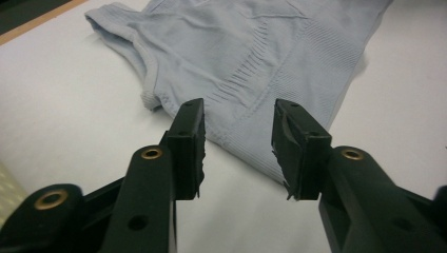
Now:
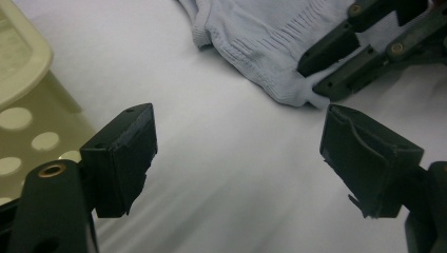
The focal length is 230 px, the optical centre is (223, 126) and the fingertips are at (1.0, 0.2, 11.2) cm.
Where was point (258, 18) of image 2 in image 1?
[206, 71]
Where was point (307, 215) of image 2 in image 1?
out of view
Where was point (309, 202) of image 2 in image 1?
out of view
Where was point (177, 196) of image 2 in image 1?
out of view
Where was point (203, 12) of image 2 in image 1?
[151, 75]
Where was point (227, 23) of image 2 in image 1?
[175, 85]
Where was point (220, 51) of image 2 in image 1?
[172, 114]
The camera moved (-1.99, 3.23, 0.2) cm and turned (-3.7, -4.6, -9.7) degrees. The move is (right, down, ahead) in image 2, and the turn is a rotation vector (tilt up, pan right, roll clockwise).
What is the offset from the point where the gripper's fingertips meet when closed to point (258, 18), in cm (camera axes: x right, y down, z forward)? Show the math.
Match in image 1: (206, 71)
Lens distortion: small
With the camera's turn undone = (206, 71) rotated by (3.7, 4.6, 9.7) degrees = (235, 55)
Shift in y = 55 − 18 = 37 px
Pixels from centre = 55 − 126 = -71 px
Depth = (focal length × move down − pixels from centre × move ahead) ÷ shift = (230 × 3.23 − (-71) × 0.2) ÷ 37 = (742.9 − (-14.2)) ÷ 37 = 757.1 ÷ 37 = 20.5 cm
Right of the camera = (x − centre x) × depth ÷ focal length = (258 − 223) × 20.5 ÷ 230 = 3.1 cm
Down from the camera = (y − centre y) × depth ÷ focal length = (18 − 126) × 20.5 ÷ 230 = -9.6 cm
Offset = (right, down, depth) − fingertips = (3.1, -9.6, 20.5) − (1.0, 0.2, 11.2) = (2.1, -9.8, 9.3) cm
If I closed now, would that point be between the fingertips? no
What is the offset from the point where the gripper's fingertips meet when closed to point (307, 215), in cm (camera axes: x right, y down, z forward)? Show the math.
Match in image 1: out of view, so can't triangulate
Depth ≈ 12.0 cm
Right of the camera = (x − centre x) × depth ÷ focal length = (307 − 223) × 12.0 ÷ 230 = 4.4 cm
Down from the camera = (y − centre y) × depth ÷ focal length = (215 − 126) × 12.0 ÷ 230 = 4.6 cm
Offset = (right, down, depth) − fingertips = (4.4, 4.6, 12.0) − (1.0, 0.2, 11.2) = (3.4, 4.4, 0.8) cm
If I closed now, would that point be between the fingertips? no
